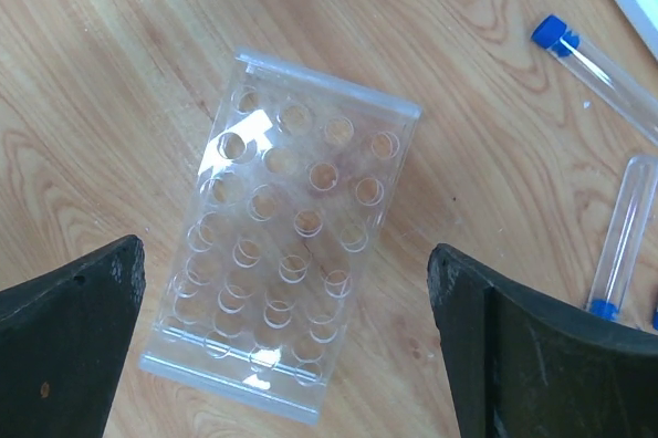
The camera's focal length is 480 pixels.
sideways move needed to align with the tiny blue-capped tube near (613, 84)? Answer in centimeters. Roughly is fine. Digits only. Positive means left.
-14
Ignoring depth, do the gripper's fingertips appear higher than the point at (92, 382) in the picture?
yes
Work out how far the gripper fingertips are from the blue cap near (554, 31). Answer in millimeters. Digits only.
151
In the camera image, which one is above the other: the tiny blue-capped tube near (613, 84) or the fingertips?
the tiny blue-capped tube near (613, 84)
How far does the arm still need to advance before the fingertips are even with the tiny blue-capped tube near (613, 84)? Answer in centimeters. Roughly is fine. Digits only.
9
